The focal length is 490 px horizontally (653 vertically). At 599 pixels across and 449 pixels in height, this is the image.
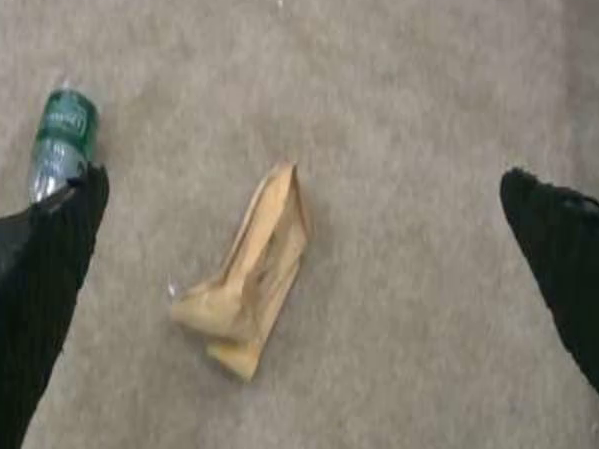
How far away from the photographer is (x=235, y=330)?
1.337 ft

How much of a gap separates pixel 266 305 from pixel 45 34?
456 mm

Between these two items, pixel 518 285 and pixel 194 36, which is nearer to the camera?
pixel 518 285

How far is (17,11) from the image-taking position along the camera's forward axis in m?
0.668

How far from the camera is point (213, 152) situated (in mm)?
570

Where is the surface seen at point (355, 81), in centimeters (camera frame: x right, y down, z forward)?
(7.3, -14.2, 64.7)

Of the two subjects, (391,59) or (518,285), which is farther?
(391,59)

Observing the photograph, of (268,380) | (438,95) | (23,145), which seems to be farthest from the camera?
(438,95)

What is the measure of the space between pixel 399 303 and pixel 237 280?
7.04 inches

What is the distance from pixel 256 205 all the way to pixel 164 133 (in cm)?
17.3

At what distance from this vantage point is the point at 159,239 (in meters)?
0.507

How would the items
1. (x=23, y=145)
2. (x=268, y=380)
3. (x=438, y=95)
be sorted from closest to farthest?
(x=268, y=380) → (x=23, y=145) → (x=438, y=95)

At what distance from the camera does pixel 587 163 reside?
0.610 metres

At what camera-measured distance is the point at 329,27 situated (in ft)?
2.295

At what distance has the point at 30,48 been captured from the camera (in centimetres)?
63.1

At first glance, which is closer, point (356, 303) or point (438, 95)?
point (356, 303)

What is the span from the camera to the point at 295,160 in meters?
0.573

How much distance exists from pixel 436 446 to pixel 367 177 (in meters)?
0.232

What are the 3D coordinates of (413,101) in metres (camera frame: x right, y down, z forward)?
(0.147, -0.120, 0.639)

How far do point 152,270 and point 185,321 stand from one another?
9.5 centimetres

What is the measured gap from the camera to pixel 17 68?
612 mm

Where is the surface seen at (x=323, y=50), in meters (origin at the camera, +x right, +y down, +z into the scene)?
(0.032, -0.181, 0.674)

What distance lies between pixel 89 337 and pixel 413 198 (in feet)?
1.174
